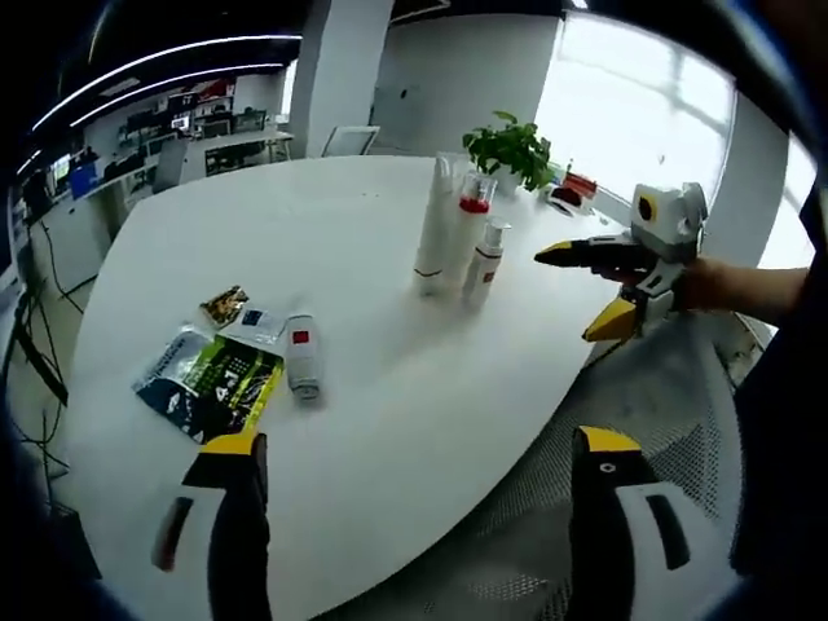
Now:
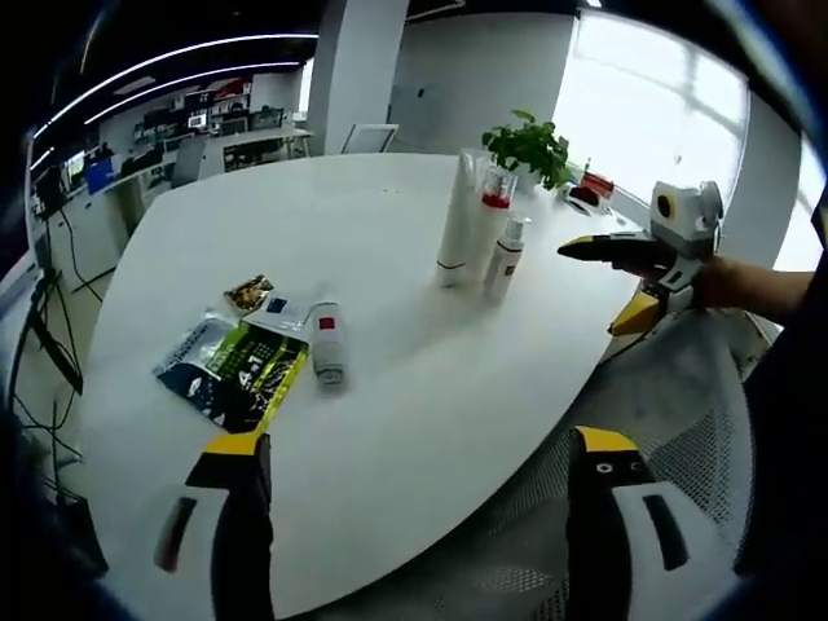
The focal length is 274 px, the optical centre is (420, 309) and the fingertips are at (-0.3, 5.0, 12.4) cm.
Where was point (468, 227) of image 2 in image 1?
[446, 233]
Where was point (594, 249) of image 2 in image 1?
[572, 254]
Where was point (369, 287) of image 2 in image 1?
[345, 297]
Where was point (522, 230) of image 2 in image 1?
[501, 236]
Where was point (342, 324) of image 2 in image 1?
[317, 337]
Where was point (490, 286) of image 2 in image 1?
[469, 293]
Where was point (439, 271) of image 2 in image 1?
[416, 278]
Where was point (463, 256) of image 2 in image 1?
[441, 263]
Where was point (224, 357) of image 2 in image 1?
[201, 373]
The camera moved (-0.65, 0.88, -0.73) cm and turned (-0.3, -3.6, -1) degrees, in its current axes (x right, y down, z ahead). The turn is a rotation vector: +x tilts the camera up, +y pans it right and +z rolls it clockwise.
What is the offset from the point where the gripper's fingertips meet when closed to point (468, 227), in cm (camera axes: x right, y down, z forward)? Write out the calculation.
Match in image 1: (446, 233)
Lens distortion: small
With the camera's turn undone = (446, 233) rotated by (0.3, 3.6, 1) degrees = (465, 231)
Parallax in y = 231 - 227 = 4 px, too small to triangulate
Depth by eye: about 32.8 cm
Right of the camera: about 6.0 cm
Down from the camera: about -10.3 cm
From the fingertips = (right, down, depth) - fingertips = (6.0, -10.3, 32.8) - (-0.3, 5.0, 12.4) = (6.3, -15.3, 20.4) cm
Would closing now pinch that exact spot? no
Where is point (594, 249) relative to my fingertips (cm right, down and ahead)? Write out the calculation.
Match in image 1: (572, 254)
Lens distortion: too large to triangulate
Depth by eye: about 25.8 cm
Right of the camera: about 19.6 cm
Down from the camera: about -6.8 cm
From the fingertips = (right, down, depth) - fingertips = (19.6, -6.8, 25.8) - (-0.3, 5.0, 12.4) = (19.9, -11.8, 13.4) cm
Would closing now pinch that exact spot? no
